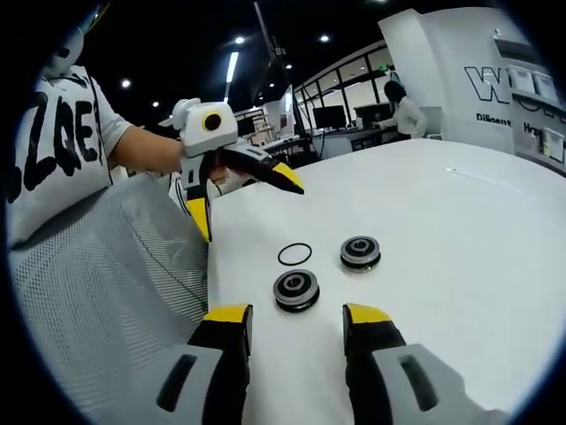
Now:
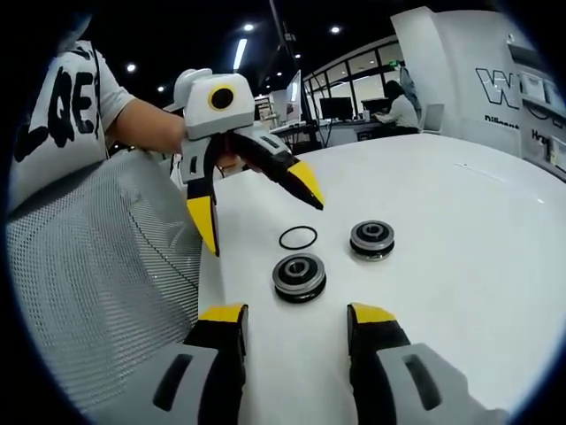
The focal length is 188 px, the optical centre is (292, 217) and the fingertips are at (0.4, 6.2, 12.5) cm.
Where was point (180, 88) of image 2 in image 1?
[177, 115]
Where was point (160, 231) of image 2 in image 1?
[164, 249]
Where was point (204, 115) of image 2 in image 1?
[199, 136]
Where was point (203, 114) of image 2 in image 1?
[198, 136]
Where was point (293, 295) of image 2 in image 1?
[291, 305]
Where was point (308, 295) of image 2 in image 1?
[304, 305]
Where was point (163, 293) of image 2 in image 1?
[171, 306]
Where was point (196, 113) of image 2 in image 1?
[192, 135]
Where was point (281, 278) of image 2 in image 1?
[280, 291]
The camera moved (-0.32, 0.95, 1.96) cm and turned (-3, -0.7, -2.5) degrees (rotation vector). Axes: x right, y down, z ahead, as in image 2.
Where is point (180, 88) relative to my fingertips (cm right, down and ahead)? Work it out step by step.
In image 1: (177, 115)
Lens distortion: too large to triangulate
Estimated depth ≈ 13.5 cm
Right of the camera ≈ -11.7 cm
Down from the camera ≈ -13.6 cm
Offset = (right, down, depth) - fingertips = (-11.7, -13.6, 13.5) - (0.4, 6.2, 12.5) = (-12.1, -19.8, 1.0) cm
Is that point where the fingertips would close? no
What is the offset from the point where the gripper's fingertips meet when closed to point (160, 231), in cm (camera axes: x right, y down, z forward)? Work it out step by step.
In image 1: (164, 249)
Lens distortion: too large to triangulate
Estimated depth ≈ 19.7 cm
Right of the camera ≈ -16.9 cm
Down from the camera ≈ 1.7 cm
Offset = (right, down, depth) - fingertips = (-16.9, 1.7, 19.7) - (0.4, 6.2, 12.5) = (-17.3, -4.5, 7.2) cm
Is that point where the fingertips would close? no
